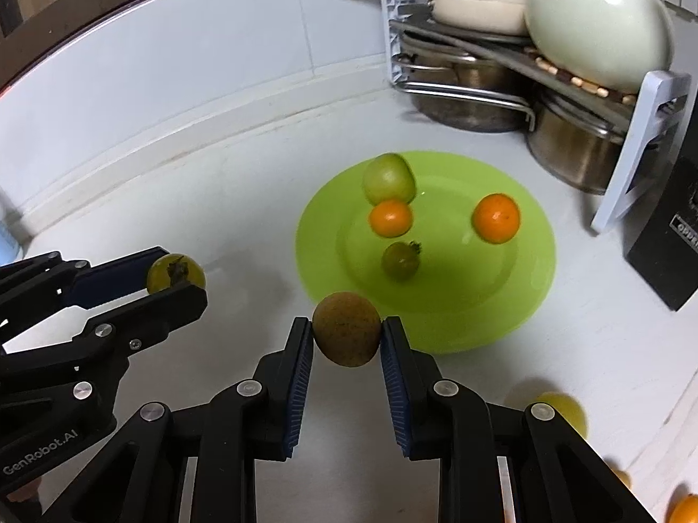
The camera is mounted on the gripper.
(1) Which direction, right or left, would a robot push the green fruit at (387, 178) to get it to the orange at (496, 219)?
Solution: right
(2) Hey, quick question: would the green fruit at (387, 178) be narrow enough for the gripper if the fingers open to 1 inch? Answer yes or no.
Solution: no
